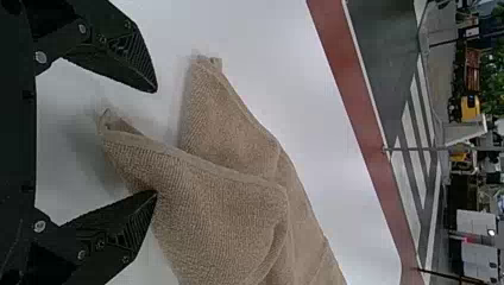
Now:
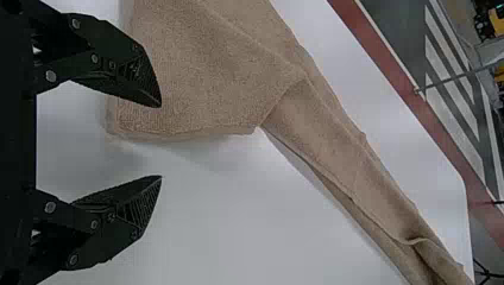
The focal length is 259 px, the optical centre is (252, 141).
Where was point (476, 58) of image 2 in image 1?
[441, 134]
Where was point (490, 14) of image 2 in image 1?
[462, 101]
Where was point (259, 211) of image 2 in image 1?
out of view
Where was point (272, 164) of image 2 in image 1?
hidden
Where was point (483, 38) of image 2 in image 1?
[451, 119]
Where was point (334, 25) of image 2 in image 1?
[324, 83]
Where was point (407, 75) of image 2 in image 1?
[380, 132]
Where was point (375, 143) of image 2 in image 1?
[327, 220]
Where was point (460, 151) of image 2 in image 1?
[405, 215]
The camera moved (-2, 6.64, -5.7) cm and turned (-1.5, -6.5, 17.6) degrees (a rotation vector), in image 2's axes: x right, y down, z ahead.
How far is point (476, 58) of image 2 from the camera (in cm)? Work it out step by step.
Same point in image 1: (441, 134)
Lens distortion: small
With the camera's turn undone = (441, 134) rotated by (1.5, 6.5, -17.6) degrees = (477, 59)
Shift in x = 477 - 476 = 1 px, too small to triangulate
Estimated depth: about 585.1 cm
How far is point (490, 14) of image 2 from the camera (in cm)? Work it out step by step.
Same point in image 1: (462, 101)
Lens distortion: small
With the camera's turn undone = (462, 101) rotated by (1.5, 6.5, -17.6) degrees = (491, 16)
Shift in y = 16 - 14 = 2 px, too small to triangulate
Estimated depth: about 659.6 cm
